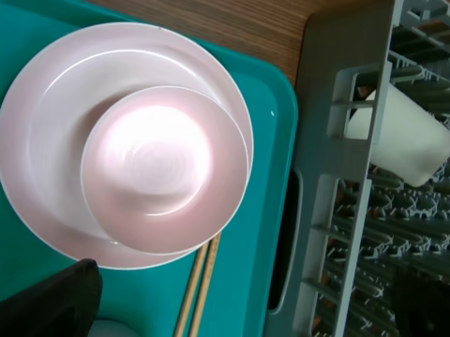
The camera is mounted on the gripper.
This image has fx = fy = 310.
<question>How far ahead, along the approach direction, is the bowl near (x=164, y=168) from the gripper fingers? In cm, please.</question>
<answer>15.7 cm</answer>
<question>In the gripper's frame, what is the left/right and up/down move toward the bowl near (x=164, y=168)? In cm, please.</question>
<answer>6.9 cm to the left, then 3.9 cm down</answer>
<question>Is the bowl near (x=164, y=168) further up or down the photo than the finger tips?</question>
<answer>up</answer>
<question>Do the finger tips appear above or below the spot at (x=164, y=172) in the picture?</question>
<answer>below</answer>
